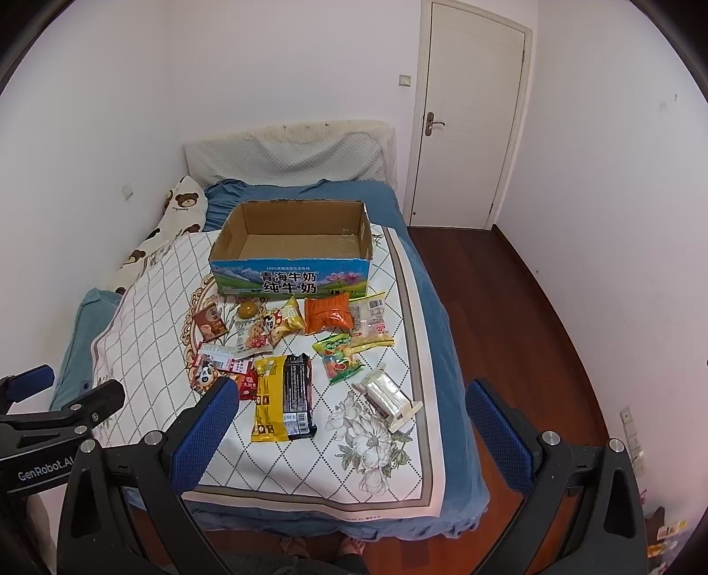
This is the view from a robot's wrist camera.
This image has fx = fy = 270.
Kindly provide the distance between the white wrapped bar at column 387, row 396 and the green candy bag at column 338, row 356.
4.6 inches.
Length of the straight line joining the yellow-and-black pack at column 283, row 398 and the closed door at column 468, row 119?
81.8 inches.
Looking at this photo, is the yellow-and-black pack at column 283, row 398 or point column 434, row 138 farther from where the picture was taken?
Point column 434, row 138.
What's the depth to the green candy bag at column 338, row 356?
19.6 inches.
